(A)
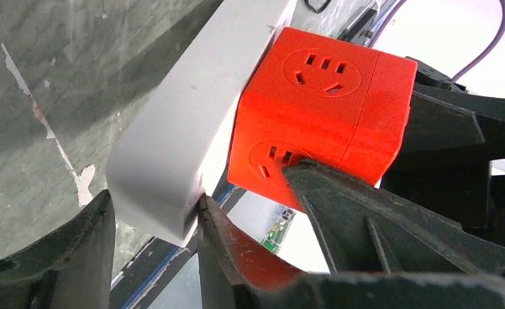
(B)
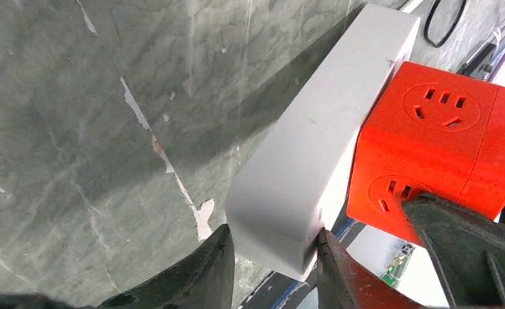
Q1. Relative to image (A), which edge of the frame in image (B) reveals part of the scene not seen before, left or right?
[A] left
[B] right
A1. [A] left

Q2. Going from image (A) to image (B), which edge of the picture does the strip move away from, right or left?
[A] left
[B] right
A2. [A] left

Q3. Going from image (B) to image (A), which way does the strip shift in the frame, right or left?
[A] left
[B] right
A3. [A] left

